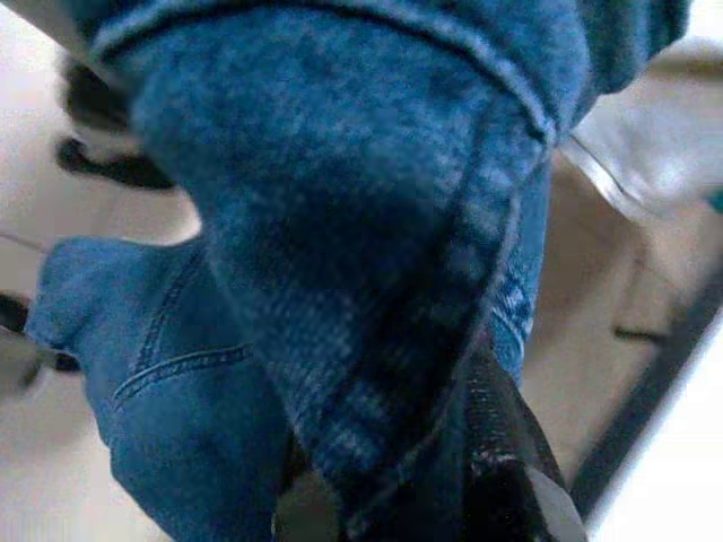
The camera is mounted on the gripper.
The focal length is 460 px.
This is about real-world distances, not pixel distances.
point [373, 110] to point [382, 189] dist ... 1.0 centimetres
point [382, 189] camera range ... 5.2 centimetres
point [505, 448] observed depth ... 5.9 centimetres
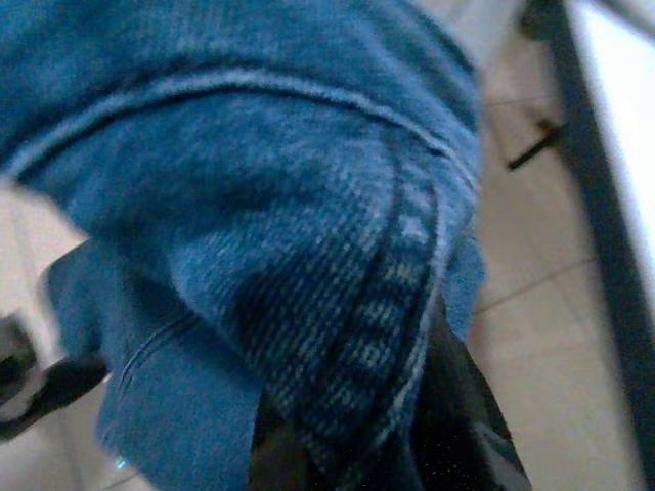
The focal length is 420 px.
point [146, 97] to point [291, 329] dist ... 3.9 centimetres
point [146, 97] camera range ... 5.9 centimetres
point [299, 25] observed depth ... 6.3 centimetres
